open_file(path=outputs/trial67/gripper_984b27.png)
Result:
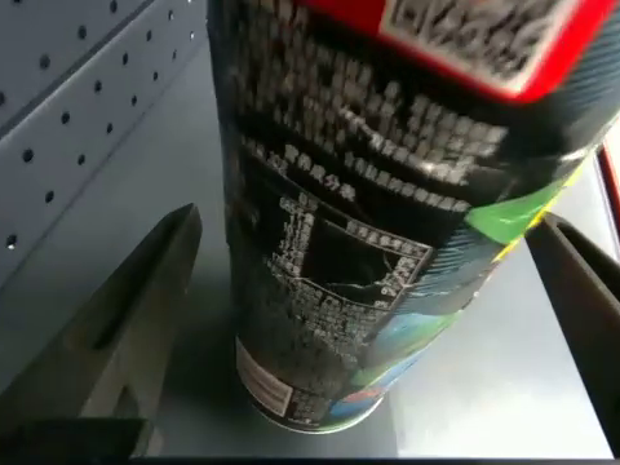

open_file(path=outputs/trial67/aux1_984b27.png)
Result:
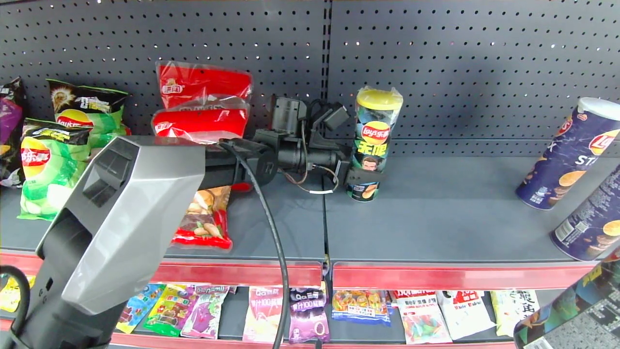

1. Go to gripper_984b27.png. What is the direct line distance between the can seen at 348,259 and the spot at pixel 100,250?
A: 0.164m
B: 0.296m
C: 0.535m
A
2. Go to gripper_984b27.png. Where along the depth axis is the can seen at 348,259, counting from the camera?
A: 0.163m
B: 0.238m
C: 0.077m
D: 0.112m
C
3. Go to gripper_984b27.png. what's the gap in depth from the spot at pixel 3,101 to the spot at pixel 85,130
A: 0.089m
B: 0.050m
B
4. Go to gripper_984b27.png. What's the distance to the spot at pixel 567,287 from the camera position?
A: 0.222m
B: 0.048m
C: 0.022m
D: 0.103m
D
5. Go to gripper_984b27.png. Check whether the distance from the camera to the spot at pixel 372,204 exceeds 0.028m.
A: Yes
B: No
A
